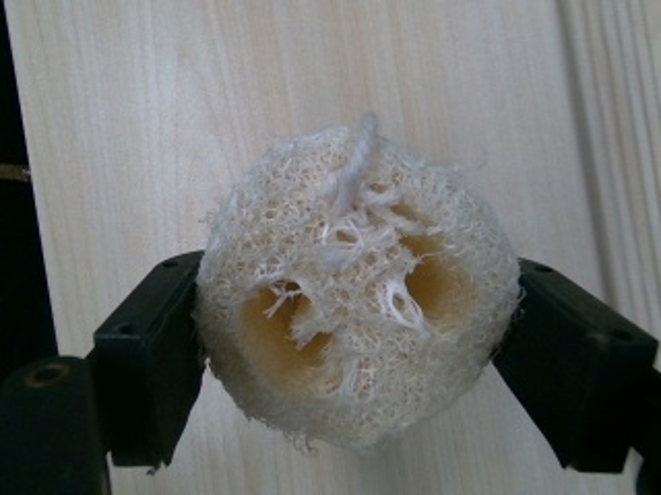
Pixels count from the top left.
Question: Please compare the spot at pixel (x=149, y=302) and the spot at pixel (x=496, y=390) and say which is nearer to the camera. Answer in a sentence.
Answer: The spot at pixel (x=149, y=302) and the spot at pixel (x=496, y=390) differ in depth, and the closer of them is the spot at pixel (x=149, y=302).

Question: At what distance from the camera does the spot at pixel (x=52, y=370) appear? Answer in a sentence.
Answer: The spot at pixel (x=52, y=370) has a depth from the camera of 0.06 m.

Question: Which is nearer in depth, the spot at pixel (x=162, y=31) or the spot at pixel (x=569, y=392)? Answer in a sentence.
Answer: In the comparison between the spot at pixel (x=162, y=31) and the spot at pixel (x=569, y=392), the closer to the camera is the spot at pixel (x=569, y=392).

Question: How far apart, point to point, are the spot at pixel (x=496, y=390) and the spot at pixel (x=569, y=392)? Answer in a sentence.
Answer: Taking depth into account, the spot at pixel (x=496, y=390) and the spot at pixel (x=569, y=392) are 0.10 m apart.

Question: Estimate the distance that separates the spot at pixel (x=149, y=302) and the spot at pixel (x=162, y=31). Answer in a sentence.
Answer: The spot at pixel (x=162, y=31) lies at a distance from the spot at pixel (x=149, y=302) of about 0.14 m.

